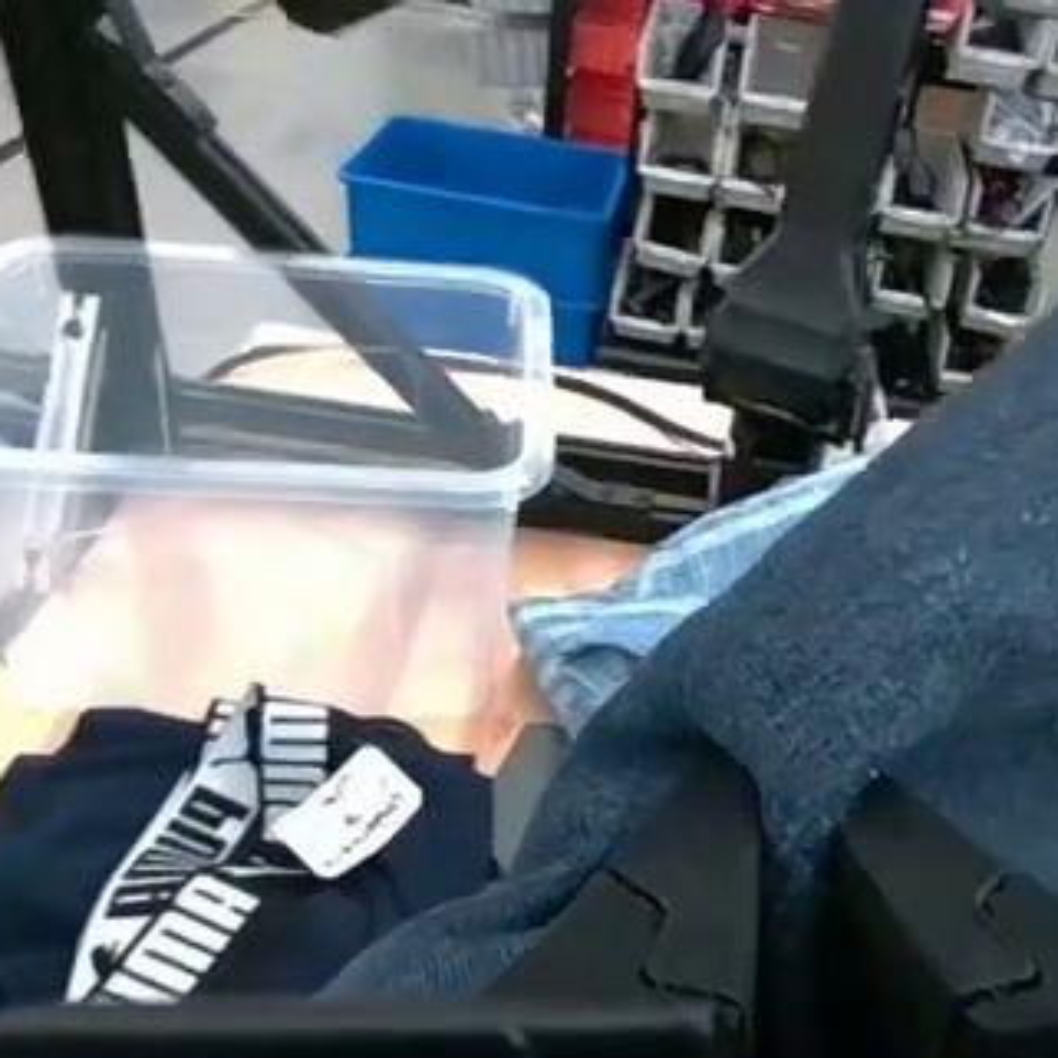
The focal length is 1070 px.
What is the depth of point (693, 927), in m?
0.066
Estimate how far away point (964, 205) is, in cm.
211.2
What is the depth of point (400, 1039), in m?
0.034
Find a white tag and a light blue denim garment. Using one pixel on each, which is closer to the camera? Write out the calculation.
White tag: pixel (360, 809), depth ≈ 41.0 cm
Light blue denim garment: pixel (585, 631), depth ≈ 47.7 cm
Depths: 41.0 < 47.7
Closer to the camera: white tag
